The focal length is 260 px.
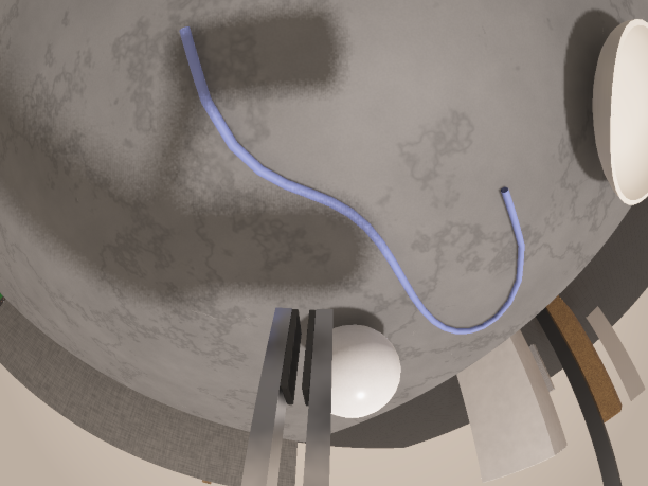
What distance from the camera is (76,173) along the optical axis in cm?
9.4

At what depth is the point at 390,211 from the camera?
0.359 ft

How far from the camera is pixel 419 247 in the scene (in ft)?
0.394

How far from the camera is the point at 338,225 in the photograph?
114 millimetres

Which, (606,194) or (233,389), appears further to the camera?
(233,389)

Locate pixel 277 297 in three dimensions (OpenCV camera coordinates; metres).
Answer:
(-0.026, 0.031, 0.142)

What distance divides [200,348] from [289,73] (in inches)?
7.97

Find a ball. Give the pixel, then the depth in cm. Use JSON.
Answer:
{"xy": [362, 371], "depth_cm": 11.2}

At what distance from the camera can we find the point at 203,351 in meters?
0.184

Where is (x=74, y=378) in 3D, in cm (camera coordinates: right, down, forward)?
(-47.2, 25.1, 26.8)

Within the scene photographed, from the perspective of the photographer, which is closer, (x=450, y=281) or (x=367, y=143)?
(x=367, y=143)

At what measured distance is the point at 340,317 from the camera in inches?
5.95

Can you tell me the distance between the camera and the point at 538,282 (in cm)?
13.5

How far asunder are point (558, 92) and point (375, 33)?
0.090 metres

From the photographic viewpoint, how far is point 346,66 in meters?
0.076

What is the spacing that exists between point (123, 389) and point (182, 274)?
0.436 metres

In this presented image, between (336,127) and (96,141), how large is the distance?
0.390 ft
